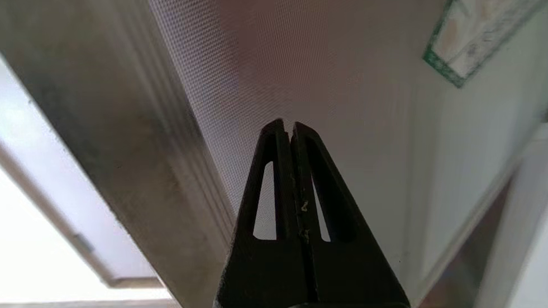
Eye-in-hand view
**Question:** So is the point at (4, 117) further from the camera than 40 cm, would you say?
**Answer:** yes

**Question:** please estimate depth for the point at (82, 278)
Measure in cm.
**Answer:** 137.3

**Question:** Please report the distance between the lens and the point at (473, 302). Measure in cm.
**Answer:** 96.8

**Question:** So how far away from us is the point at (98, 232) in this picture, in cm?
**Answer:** 122.3

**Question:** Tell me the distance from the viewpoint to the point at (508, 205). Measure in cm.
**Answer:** 72.2

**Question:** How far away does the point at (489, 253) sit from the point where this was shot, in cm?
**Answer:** 83.0

